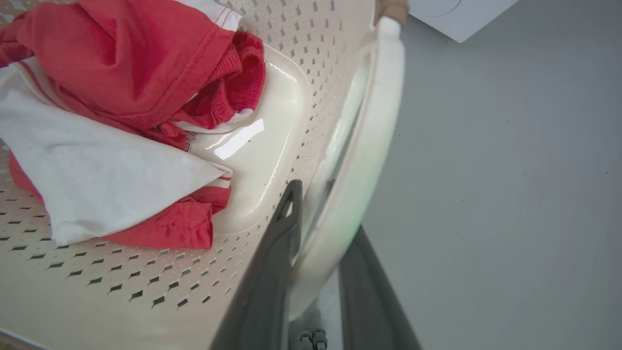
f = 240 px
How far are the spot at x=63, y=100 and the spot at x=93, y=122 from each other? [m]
0.042 metres
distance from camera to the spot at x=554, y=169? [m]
0.449 metres
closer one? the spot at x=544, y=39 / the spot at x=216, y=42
The spot at x=216, y=42
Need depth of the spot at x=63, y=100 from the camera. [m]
0.196 metres
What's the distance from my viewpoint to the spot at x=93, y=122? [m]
0.188 metres
